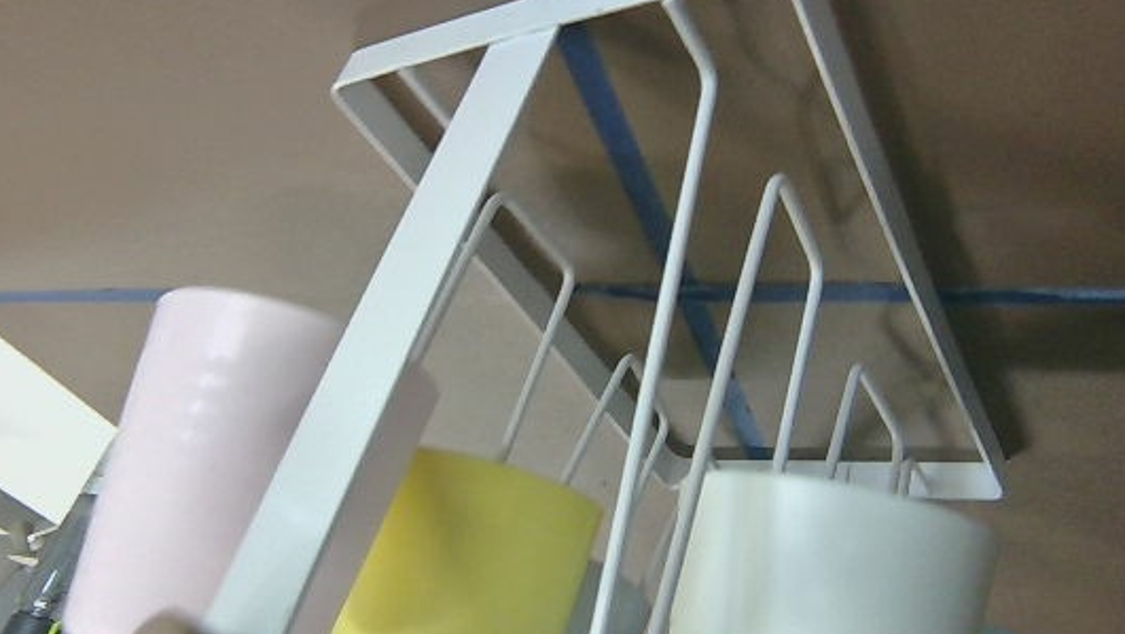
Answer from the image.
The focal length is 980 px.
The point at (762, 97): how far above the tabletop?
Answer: It's 0.0 centimeters up.
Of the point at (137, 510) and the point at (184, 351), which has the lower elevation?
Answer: It's the point at (184, 351).
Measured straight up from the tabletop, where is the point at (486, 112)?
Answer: It's 3.8 centimeters up.
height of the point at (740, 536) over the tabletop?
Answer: It's 9.7 centimeters up.
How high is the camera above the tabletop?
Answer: The camera is at 18.8 centimeters.
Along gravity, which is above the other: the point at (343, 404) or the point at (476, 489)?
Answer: The point at (343, 404) is higher.
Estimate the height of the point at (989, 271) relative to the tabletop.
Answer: Its height is 0.0 centimeters.
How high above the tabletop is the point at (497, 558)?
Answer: It's 10.4 centimeters up.
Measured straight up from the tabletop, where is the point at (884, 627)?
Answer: It's 11.0 centimeters up.
